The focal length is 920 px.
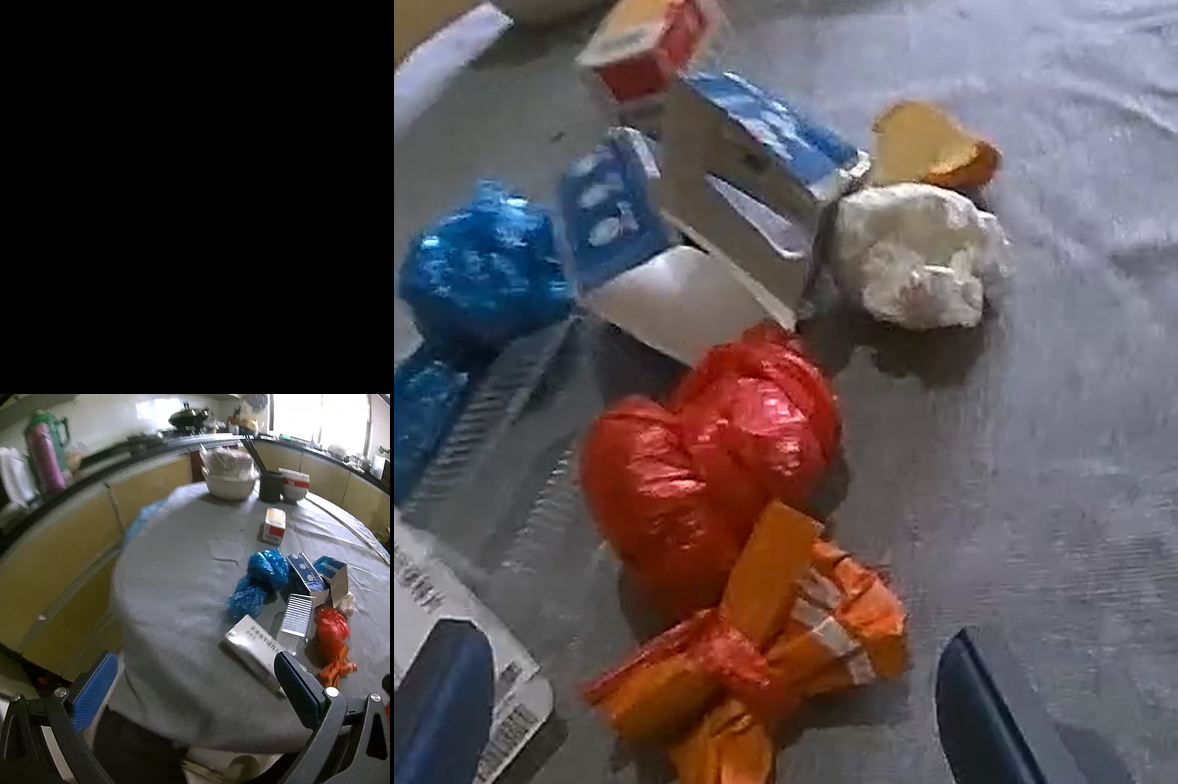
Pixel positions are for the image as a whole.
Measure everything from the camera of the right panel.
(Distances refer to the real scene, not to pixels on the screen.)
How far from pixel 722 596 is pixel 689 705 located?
0.027 metres

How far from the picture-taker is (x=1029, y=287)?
0.272 m

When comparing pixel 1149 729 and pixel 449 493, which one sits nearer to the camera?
pixel 1149 729

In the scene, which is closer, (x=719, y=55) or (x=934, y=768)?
(x=934, y=768)

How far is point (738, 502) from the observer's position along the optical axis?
0.216 metres

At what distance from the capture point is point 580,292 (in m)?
0.272

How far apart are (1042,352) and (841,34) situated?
238mm

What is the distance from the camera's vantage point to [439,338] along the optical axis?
0.321 m

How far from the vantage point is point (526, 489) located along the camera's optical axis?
0.989 ft

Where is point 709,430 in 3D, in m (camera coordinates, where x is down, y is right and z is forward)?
(0.009, -0.018, 0.221)

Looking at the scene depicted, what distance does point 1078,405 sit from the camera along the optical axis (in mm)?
238

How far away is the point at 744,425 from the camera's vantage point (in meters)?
0.218

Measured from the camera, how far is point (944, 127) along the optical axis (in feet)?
0.977

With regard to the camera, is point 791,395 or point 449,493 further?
point 449,493

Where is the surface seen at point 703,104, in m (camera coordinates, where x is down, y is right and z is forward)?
(-0.077, -0.021, 0.237)

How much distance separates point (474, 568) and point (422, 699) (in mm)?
205

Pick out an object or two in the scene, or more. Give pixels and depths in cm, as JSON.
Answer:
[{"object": "crumpled white paper ball", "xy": [918, 256], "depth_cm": 25.7}, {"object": "knotted red plastic bag", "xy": [709, 456], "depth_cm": 21.7}, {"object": "crumpled orange foil wrapper", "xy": [746, 672], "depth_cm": 20.0}]

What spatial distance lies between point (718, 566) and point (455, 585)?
3.87 inches
